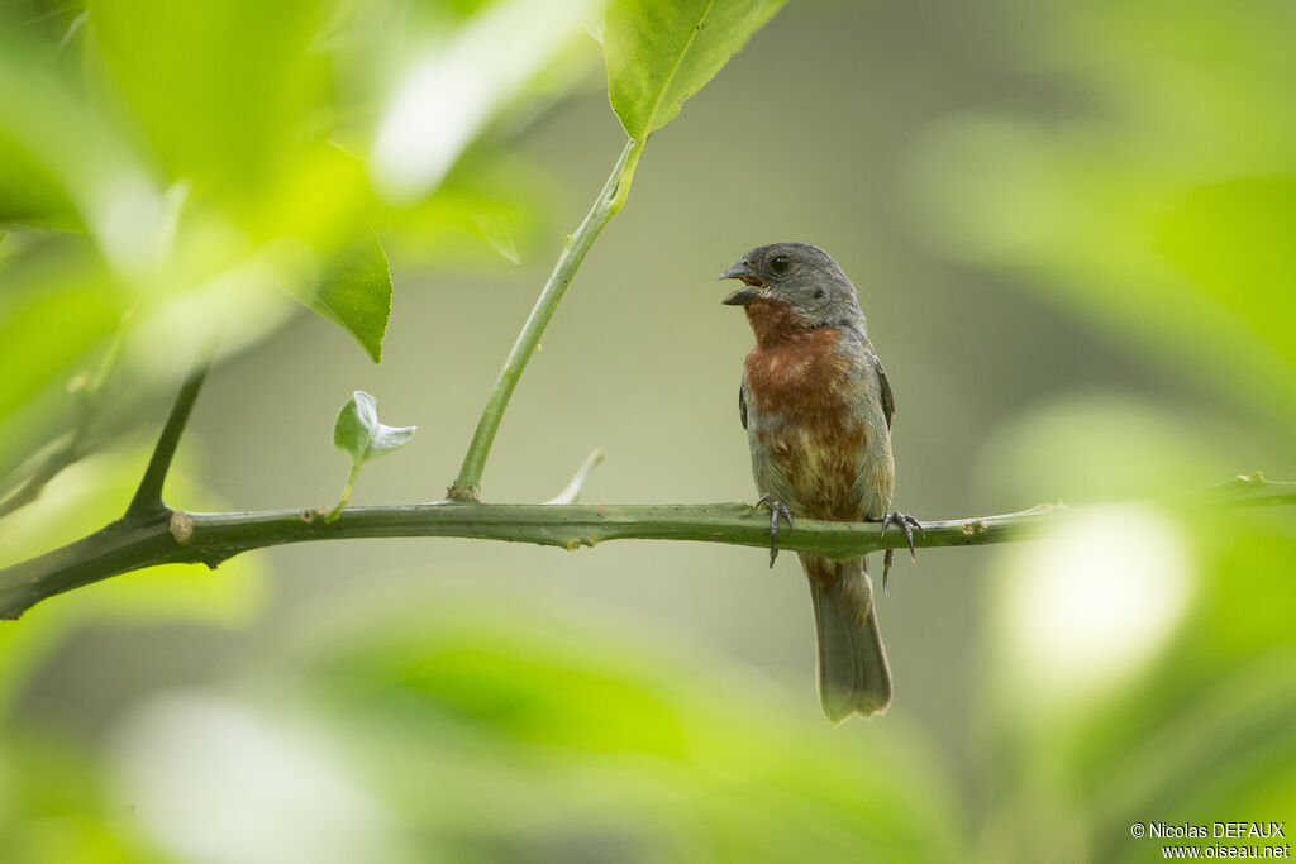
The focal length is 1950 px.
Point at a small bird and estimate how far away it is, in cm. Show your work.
Location: (822, 445)
Edge pixels: (787, 244), (865, 714)
Span in pixels = √((865 − 787)² + (714 − 244)²) = 476 px
True span ≈ 10.1 cm
Depth = focal length × true span / span in pixels = 1950 × 10.1 / 476 = 41.4 cm
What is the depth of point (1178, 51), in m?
0.245
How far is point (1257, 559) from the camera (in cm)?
23.6
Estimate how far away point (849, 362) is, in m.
0.409
